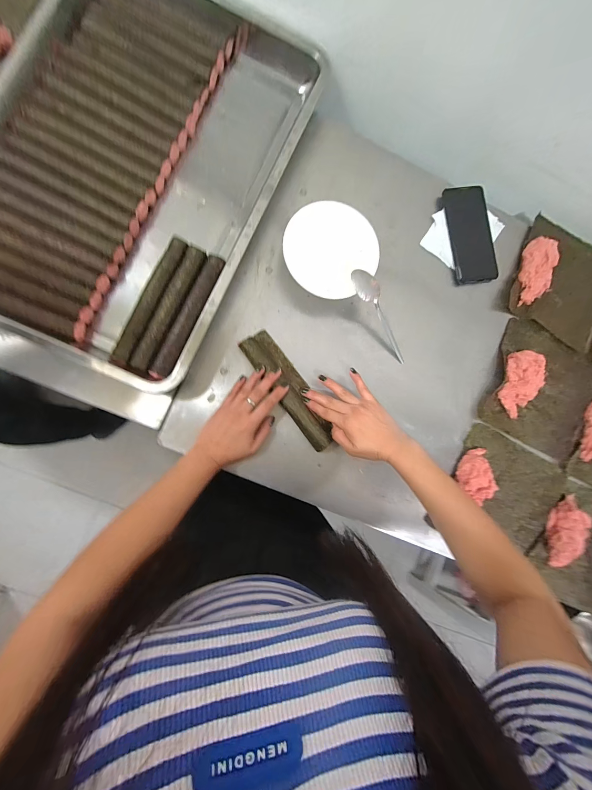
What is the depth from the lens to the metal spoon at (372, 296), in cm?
48.9
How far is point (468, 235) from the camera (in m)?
0.531
